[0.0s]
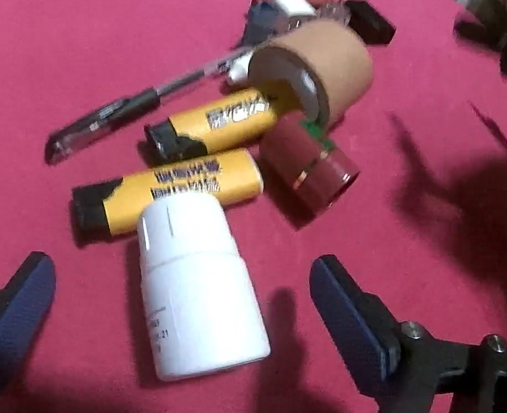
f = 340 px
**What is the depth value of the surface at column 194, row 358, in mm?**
It's about 86 millimeters away.

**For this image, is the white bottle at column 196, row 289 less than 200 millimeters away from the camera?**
yes

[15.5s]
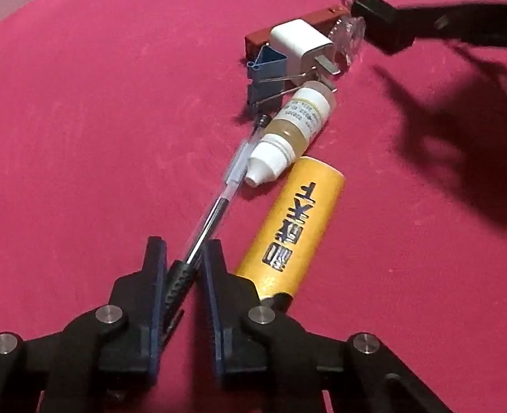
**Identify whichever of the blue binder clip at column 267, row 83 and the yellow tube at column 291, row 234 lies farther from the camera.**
The blue binder clip, by depth.

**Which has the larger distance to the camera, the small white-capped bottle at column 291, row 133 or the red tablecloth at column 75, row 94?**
The red tablecloth is more distant.

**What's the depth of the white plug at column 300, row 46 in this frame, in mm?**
It's about 162 millimeters away.

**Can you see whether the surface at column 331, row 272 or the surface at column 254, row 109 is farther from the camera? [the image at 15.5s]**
The surface at column 254, row 109, it's more distant.

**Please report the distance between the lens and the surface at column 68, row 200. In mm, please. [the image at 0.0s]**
The depth is 131 millimeters.

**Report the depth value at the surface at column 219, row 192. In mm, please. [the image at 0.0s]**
Its depth is about 137 millimeters.

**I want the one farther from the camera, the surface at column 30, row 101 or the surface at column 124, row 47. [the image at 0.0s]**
The farther one is the surface at column 124, row 47.

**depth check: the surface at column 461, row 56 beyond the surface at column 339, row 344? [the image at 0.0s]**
yes

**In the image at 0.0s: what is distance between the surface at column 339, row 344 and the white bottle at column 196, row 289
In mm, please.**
46 millimeters

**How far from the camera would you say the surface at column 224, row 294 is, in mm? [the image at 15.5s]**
Approximately 94 millimeters.

